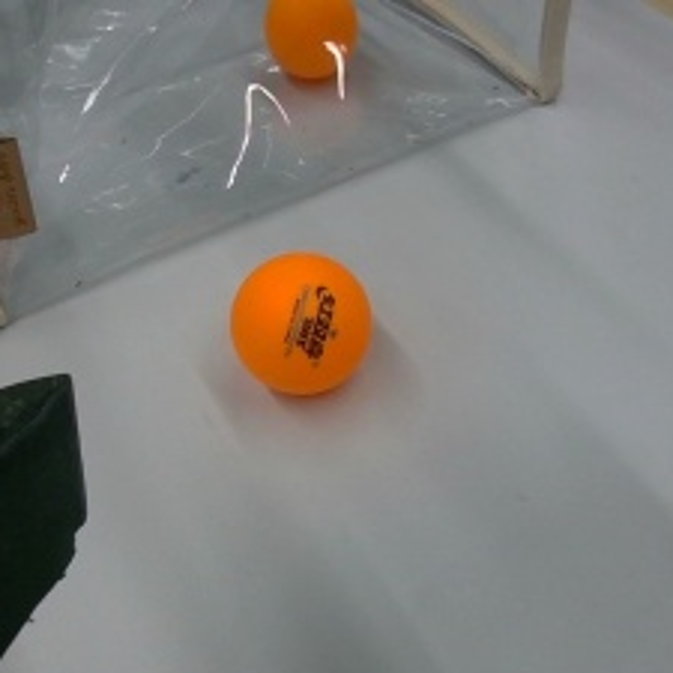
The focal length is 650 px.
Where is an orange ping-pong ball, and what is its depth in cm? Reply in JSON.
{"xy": [300, 306], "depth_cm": 16.7}
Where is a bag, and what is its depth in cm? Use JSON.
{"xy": [100, 127], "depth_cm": 27.1}
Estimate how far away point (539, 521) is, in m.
0.172
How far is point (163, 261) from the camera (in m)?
0.227
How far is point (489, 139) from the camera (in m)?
0.268
